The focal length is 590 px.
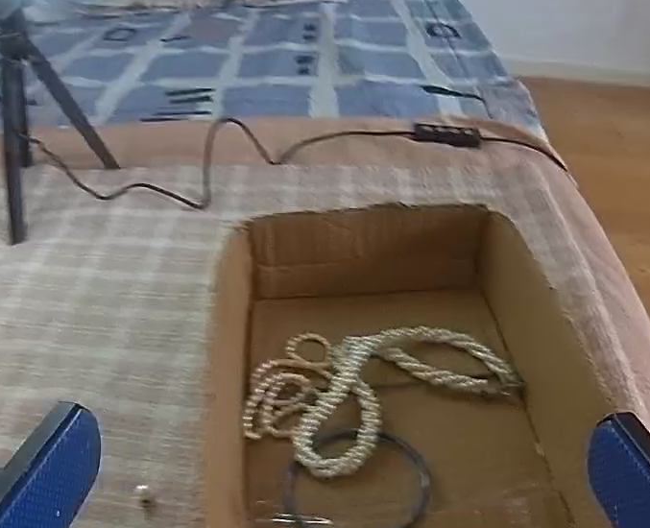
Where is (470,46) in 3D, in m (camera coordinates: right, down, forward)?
(0.243, -0.361, 0.918)

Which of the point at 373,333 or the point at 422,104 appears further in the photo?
the point at 422,104

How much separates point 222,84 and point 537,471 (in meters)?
0.662

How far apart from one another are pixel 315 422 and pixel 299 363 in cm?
4.5

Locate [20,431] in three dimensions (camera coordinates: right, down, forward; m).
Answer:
(-0.178, 0.100, 0.305)

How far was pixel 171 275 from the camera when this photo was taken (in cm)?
42.2

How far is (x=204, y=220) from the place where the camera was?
18.83 inches

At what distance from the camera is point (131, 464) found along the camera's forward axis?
29.3cm

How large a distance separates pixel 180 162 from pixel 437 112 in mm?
310

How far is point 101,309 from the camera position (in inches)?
15.42

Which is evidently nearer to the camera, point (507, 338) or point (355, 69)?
point (507, 338)

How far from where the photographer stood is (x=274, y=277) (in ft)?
1.252

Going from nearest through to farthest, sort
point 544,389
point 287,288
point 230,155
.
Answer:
point 544,389 < point 287,288 < point 230,155

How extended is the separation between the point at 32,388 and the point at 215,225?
0.663 feet

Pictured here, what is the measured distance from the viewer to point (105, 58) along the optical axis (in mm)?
873

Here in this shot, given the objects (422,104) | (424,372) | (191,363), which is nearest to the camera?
(424,372)

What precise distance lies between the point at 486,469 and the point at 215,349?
14.9 centimetres

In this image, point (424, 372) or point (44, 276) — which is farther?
point (44, 276)

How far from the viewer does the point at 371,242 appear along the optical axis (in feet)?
1.229

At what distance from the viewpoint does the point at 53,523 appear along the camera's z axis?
3.34 inches

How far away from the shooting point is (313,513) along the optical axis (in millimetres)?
267

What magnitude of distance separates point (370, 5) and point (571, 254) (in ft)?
2.947

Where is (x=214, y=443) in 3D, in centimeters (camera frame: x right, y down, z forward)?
(-4.8, 7.8, 24.5)
